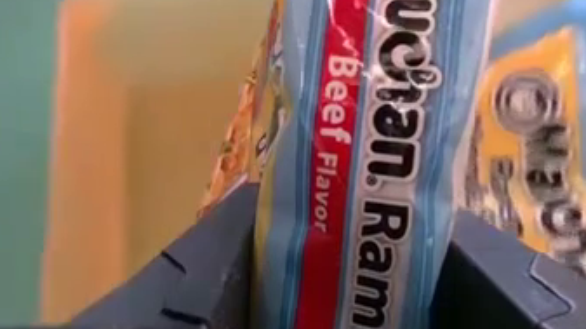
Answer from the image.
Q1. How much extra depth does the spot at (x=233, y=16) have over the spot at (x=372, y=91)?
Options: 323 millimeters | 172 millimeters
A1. 172 millimeters

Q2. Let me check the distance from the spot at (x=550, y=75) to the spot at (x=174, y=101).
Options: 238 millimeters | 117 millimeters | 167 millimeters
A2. 167 millimeters

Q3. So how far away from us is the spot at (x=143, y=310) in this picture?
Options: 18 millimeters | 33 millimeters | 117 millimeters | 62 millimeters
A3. 62 millimeters

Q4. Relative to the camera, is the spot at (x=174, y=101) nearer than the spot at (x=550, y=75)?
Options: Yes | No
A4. No

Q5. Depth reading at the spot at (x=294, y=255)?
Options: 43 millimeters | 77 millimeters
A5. 77 millimeters

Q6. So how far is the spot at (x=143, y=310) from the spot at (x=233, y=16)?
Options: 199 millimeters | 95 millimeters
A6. 199 millimeters

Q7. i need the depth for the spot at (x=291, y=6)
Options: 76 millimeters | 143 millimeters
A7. 76 millimeters

